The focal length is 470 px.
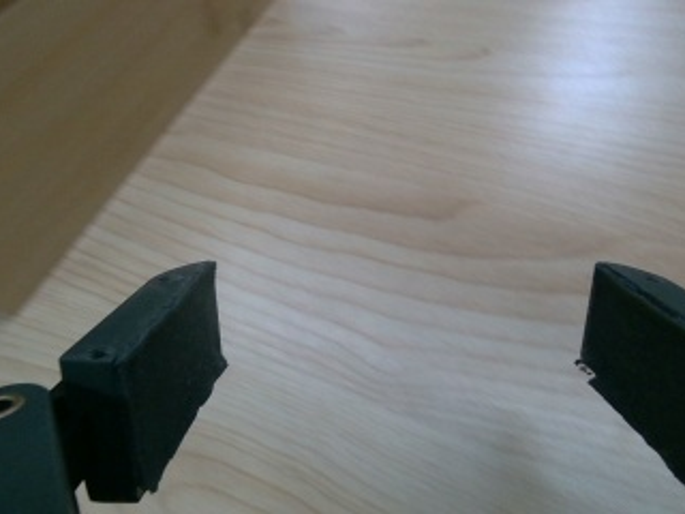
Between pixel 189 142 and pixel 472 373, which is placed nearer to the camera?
pixel 472 373

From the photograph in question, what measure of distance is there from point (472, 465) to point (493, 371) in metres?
0.028

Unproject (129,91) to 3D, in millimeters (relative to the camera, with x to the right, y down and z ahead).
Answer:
(-88, -69, 195)

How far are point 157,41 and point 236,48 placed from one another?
5.7 cm

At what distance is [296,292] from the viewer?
16.4cm

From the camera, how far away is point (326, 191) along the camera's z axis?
7.37 inches

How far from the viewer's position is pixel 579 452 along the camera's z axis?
12.4cm

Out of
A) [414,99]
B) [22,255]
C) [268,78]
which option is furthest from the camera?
[268,78]

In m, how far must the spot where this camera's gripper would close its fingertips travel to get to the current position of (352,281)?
0.052

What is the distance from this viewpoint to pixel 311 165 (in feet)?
0.644

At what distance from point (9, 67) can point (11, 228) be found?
0.052 meters

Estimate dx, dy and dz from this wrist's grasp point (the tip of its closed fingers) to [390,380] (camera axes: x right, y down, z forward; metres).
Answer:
(0.001, 0.031, 0.030)

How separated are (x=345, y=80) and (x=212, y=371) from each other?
0.573ft

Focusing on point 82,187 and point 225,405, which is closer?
point 225,405

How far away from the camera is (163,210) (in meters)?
0.192

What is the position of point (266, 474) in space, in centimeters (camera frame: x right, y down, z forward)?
(-2.1, 6.1, 13.1)

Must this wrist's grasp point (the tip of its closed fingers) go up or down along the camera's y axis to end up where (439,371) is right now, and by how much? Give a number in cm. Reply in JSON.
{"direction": "down", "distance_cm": 2.9}

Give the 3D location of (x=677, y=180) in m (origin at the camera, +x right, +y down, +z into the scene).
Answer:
(0.127, -0.029, 0.169)

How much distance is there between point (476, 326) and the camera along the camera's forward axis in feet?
0.486

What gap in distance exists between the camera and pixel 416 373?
142 mm

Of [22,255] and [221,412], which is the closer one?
[221,412]

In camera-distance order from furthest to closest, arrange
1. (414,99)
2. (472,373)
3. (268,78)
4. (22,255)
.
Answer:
(268,78) → (414,99) → (22,255) → (472,373)

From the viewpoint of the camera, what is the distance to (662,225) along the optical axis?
0.160 meters

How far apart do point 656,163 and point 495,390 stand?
0.115 m

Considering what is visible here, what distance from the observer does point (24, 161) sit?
0.162 meters

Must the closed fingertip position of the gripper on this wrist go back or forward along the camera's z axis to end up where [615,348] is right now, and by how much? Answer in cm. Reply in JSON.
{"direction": "back", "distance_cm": 2.9}

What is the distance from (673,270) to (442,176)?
0.087m
